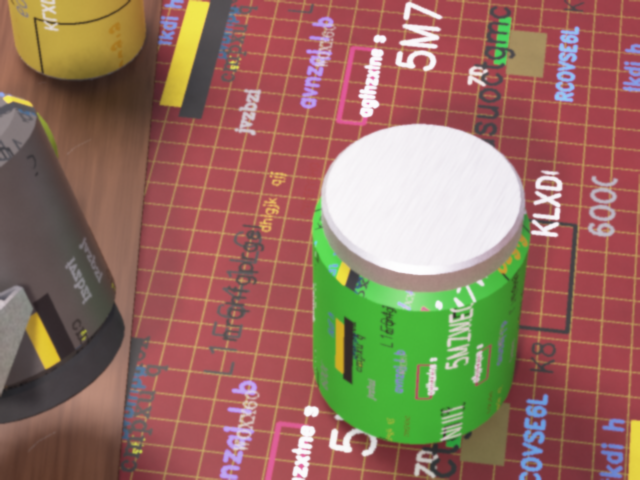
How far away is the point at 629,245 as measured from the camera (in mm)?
899

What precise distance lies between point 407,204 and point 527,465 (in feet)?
0.44

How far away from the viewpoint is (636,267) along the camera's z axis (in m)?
0.89

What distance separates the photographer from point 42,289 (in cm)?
72.2

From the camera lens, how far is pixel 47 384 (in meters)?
0.74

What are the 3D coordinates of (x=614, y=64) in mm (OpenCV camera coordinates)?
(148, -88, 979)

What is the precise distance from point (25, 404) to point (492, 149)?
211 millimetres

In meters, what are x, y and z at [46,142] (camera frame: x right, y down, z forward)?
(-0.103, -0.037, 0.730)

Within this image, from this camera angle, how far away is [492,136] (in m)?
0.94

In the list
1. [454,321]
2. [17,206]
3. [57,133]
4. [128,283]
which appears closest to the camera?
[17,206]

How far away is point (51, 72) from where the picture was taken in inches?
37.81

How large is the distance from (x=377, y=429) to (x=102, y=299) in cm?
13.8

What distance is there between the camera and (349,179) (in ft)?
2.53

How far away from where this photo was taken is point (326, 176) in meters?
0.77

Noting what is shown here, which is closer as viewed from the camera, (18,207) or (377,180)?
(18,207)

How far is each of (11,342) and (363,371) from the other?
15.9 cm

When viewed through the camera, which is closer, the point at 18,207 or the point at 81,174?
the point at 18,207
